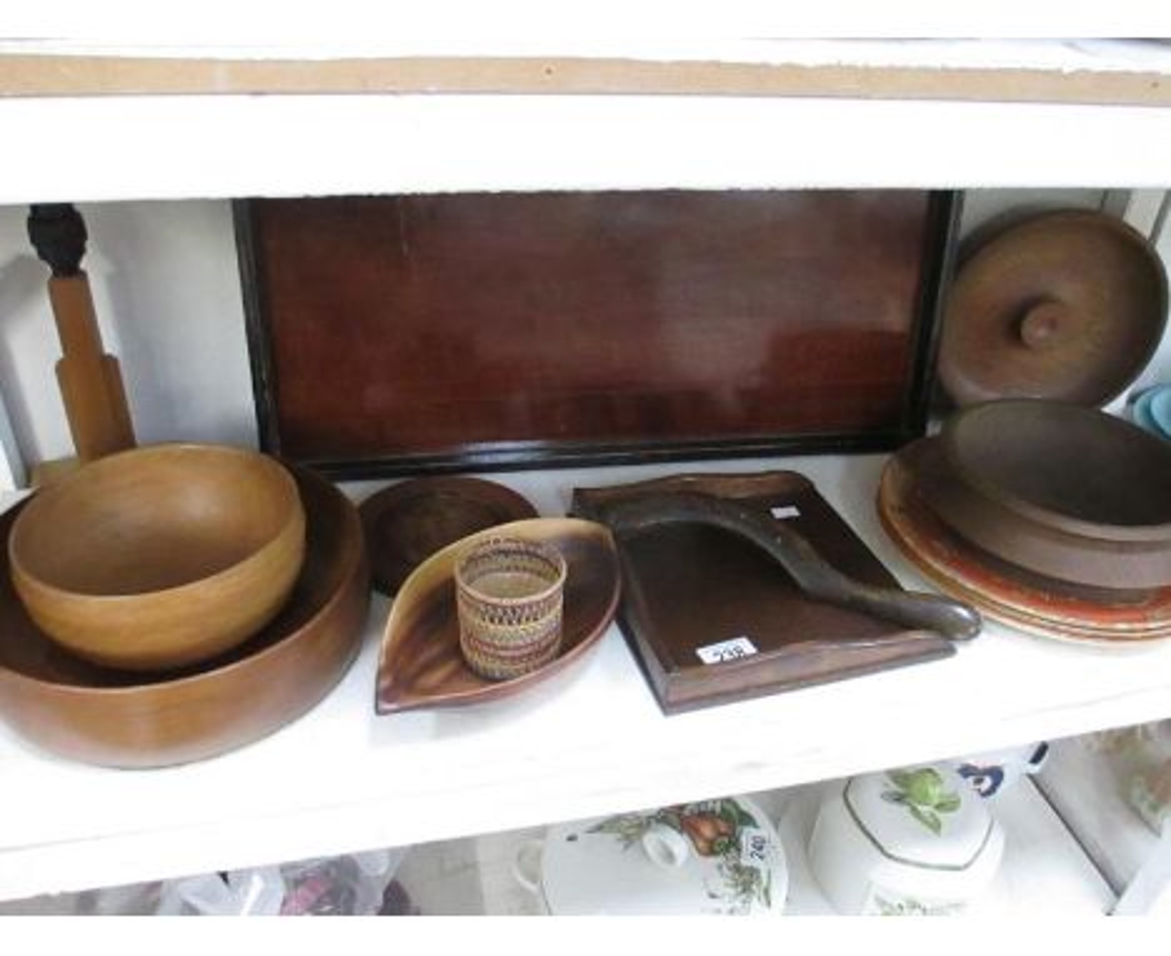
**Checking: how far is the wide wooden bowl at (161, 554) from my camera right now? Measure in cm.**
roughly 97.4 cm

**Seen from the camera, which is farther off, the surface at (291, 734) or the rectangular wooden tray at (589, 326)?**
the rectangular wooden tray at (589, 326)

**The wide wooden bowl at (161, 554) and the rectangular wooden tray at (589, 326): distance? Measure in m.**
roughly 0.382 m

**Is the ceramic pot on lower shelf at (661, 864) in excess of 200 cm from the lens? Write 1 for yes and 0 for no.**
0

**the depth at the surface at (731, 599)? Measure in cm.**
roughly 105.9 cm

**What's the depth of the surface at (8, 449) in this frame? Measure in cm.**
roughly 112.6 cm

